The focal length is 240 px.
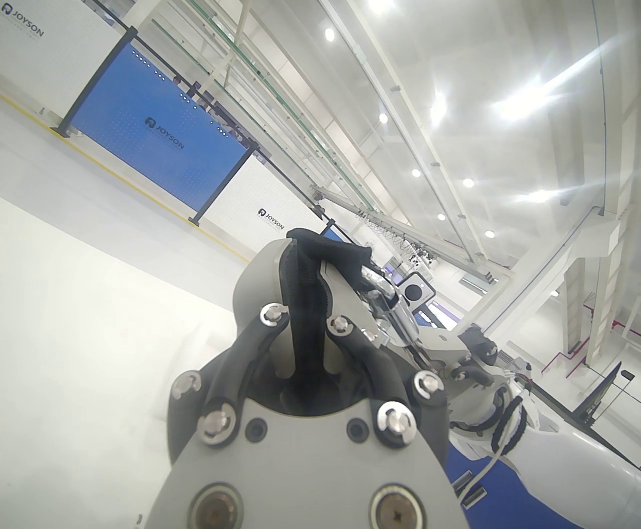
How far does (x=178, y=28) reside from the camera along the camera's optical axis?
400.0 cm

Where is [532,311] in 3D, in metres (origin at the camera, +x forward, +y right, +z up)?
(3.901, 3.799, -0.802)

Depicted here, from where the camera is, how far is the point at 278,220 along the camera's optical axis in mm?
3160

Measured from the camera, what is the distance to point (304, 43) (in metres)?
3.947

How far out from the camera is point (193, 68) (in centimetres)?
427.5

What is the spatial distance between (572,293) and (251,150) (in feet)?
20.697

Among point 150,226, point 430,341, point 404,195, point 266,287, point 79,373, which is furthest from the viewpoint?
point 404,195

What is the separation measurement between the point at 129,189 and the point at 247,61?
157.83 inches

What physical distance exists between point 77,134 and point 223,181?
152.5cm

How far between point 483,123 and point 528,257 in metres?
2.415

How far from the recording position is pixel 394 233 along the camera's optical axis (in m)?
6.205

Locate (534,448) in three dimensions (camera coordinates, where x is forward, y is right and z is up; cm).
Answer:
(21.5, 22.4, -18.3)

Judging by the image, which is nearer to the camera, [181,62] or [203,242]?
[203,242]

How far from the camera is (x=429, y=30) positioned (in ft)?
9.673

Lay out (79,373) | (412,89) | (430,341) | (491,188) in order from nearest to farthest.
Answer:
(430,341)
(79,373)
(412,89)
(491,188)

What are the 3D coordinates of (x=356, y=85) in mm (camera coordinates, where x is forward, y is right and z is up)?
(4175, 825, 3216)

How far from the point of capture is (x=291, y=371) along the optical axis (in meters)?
0.101

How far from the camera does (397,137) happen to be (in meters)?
4.653

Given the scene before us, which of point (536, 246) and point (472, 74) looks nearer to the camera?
point (472, 74)

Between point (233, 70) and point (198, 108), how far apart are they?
3.592m

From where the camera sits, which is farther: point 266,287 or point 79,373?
point 79,373

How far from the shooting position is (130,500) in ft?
0.600

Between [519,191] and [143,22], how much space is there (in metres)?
5.748
